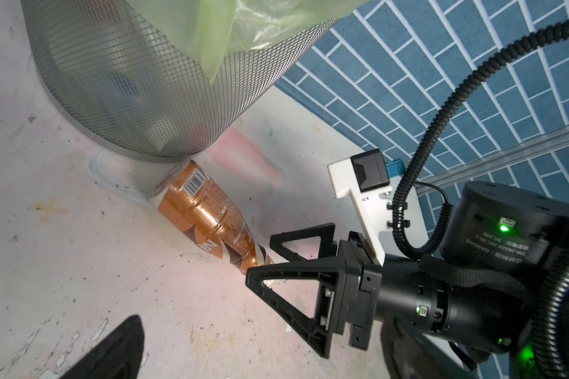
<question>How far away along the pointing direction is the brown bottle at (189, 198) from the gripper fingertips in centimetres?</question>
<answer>13.8</answer>
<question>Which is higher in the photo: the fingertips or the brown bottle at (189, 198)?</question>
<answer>the brown bottle at (189, 198)</answer>
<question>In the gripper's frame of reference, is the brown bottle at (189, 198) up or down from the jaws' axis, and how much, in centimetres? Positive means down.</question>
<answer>2.7</answer>
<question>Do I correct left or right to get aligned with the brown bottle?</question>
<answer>left</answer>
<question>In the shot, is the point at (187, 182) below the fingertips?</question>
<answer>no</answer>
